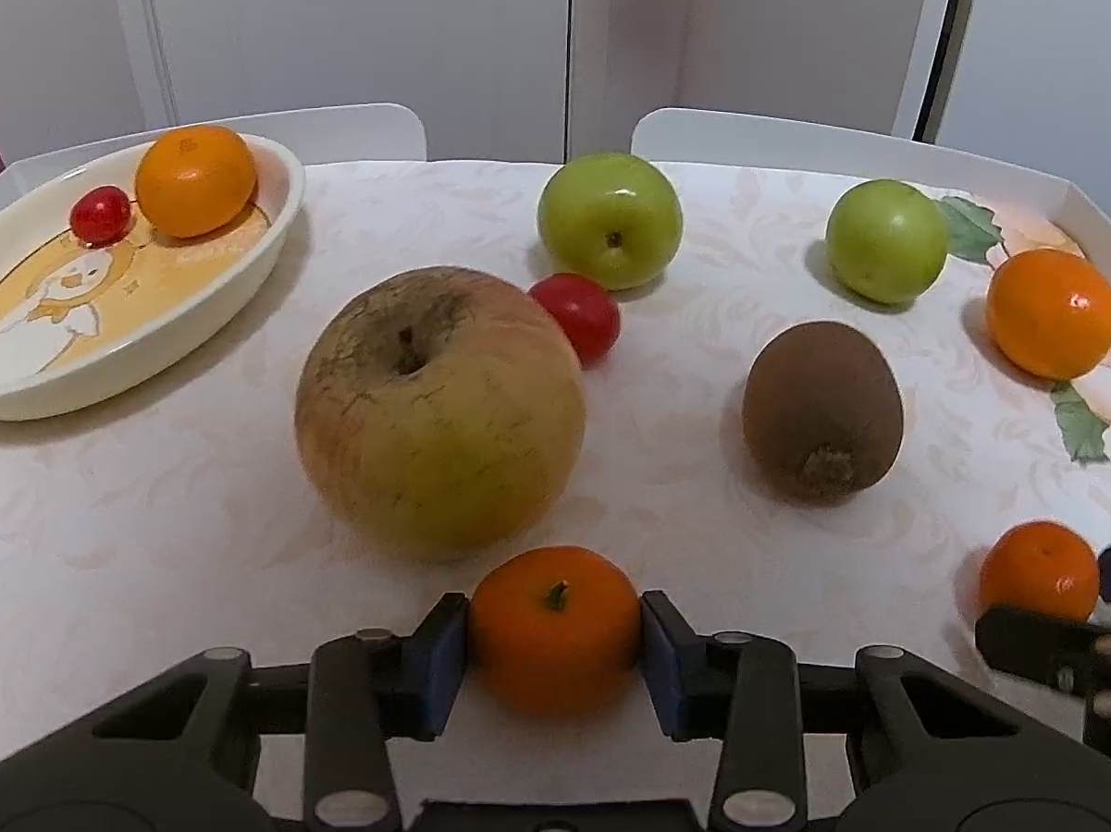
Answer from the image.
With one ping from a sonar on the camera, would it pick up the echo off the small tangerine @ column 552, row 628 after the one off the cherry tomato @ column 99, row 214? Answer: No.
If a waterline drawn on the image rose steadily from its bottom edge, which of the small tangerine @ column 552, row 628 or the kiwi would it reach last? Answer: The kiwi.
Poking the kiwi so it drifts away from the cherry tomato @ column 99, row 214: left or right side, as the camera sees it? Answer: Left.
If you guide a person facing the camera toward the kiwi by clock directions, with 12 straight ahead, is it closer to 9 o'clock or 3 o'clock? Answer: 9 o'clock.
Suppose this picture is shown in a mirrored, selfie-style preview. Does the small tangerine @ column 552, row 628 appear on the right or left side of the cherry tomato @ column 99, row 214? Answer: Left.
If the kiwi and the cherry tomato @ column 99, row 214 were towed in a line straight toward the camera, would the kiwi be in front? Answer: Yes.
